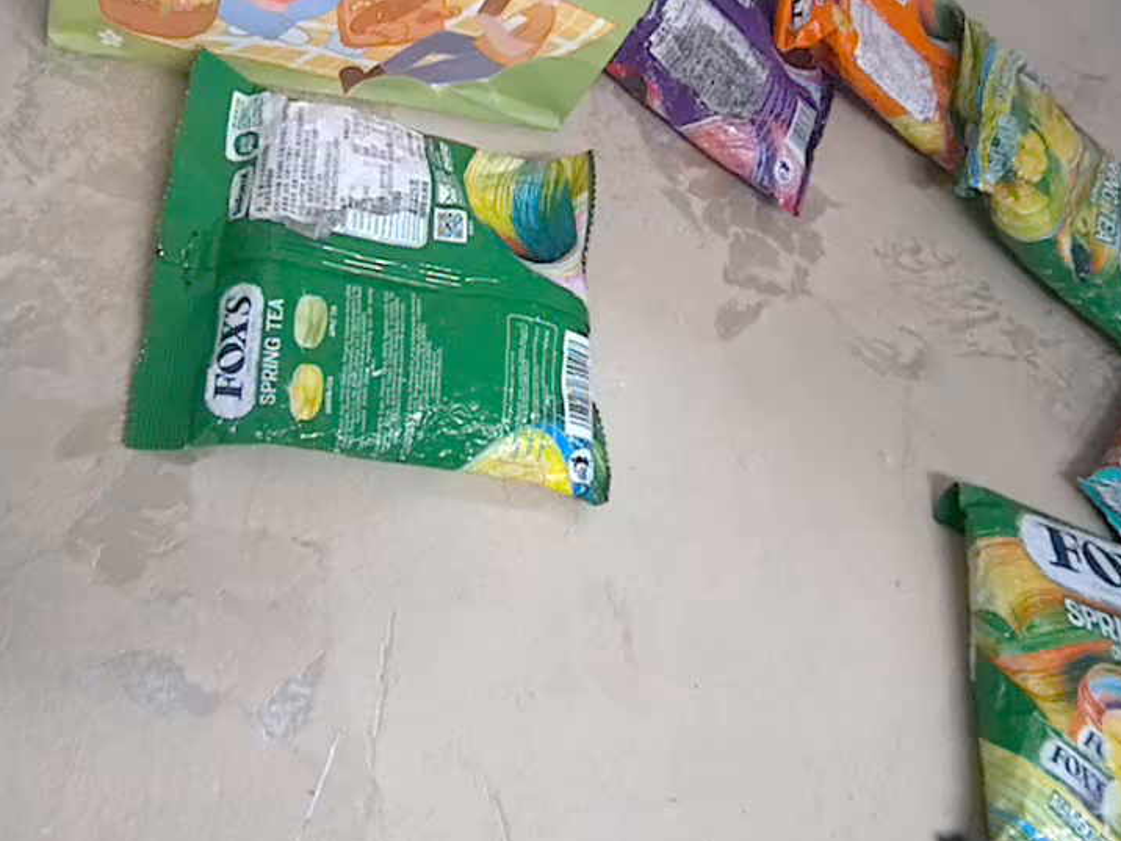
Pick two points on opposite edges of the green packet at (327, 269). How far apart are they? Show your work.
True size ≈ 15.2 cm
Edges: (157, 249), (584, 301)
Apparent size = sqrt((584 - 157)^2 + (301 - 249)^2) = 430 px
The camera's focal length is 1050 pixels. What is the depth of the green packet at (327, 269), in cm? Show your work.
Depth = focal length * true size / apparent size = 1050 * 15.2 / 430 = 37.1 cm
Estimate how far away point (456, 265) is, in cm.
37.1
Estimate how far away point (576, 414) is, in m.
0.371
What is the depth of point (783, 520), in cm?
41.5
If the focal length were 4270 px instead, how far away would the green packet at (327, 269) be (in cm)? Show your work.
Depth = focal length * true size / apparent size = 4270 * 15.2 / 430 = 150.9 cm
